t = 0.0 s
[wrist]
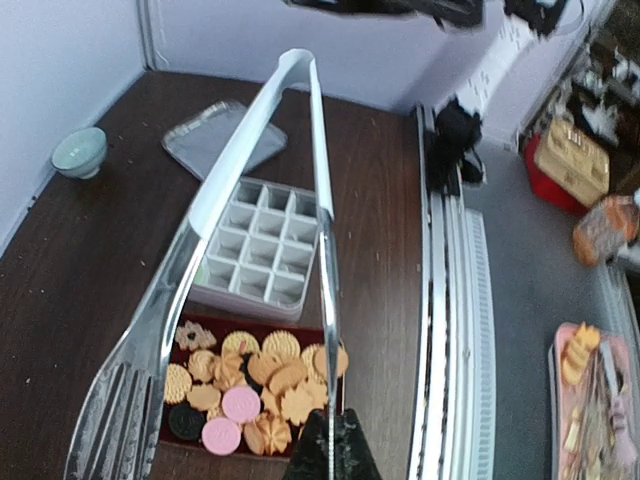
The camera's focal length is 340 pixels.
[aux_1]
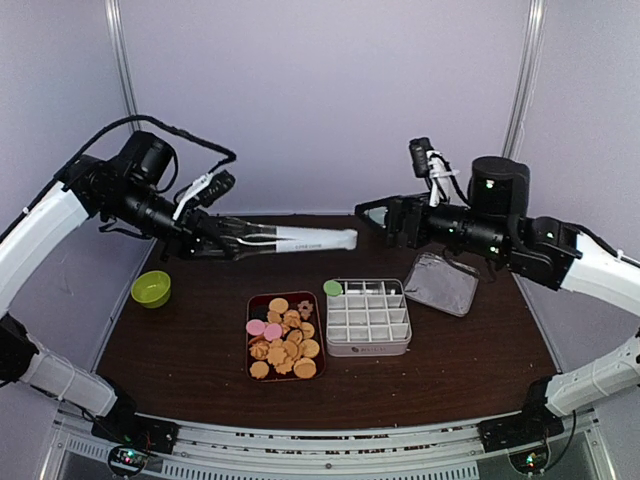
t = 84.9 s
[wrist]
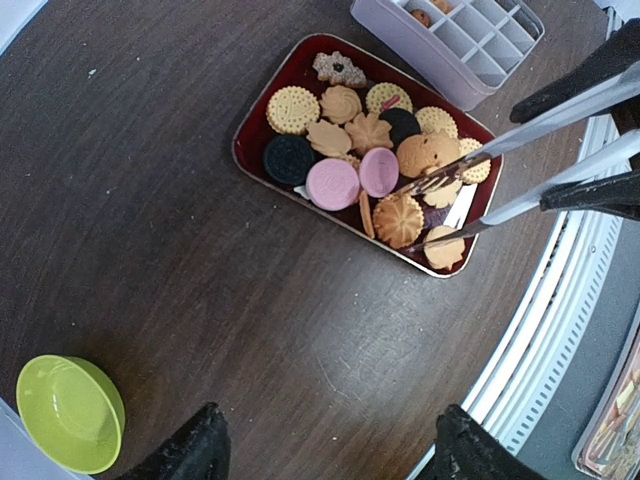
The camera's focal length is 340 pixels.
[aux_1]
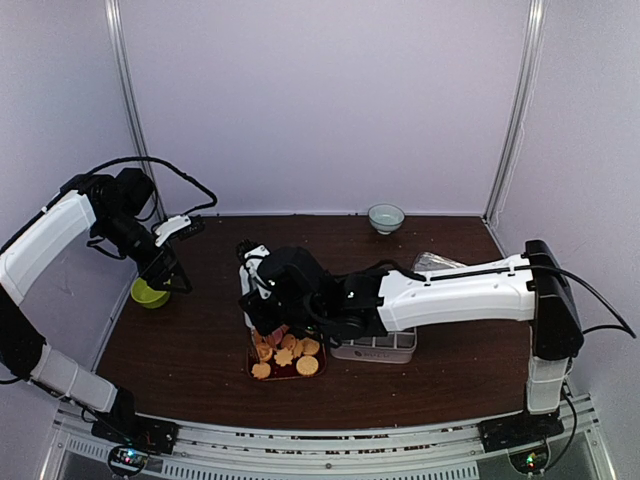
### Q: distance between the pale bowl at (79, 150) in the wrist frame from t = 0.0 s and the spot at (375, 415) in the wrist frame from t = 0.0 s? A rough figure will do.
~67 centimetres

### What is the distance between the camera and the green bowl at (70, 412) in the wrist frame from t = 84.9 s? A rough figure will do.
It's about 23 centimetres away.

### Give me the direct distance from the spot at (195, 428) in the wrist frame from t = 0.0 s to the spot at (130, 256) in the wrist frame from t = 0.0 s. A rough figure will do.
~27 centimetres

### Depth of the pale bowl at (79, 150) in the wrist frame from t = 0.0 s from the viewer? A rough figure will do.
Approximately 49 centimetres.

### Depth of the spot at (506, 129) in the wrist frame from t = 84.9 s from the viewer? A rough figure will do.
Approximately 34 centimetres.

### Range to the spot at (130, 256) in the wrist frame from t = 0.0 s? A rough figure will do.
It's 44 centimetres away.

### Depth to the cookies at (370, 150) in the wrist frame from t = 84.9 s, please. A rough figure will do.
Looks like 29 centimetres.

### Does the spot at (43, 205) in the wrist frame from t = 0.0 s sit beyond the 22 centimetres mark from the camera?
Yes.

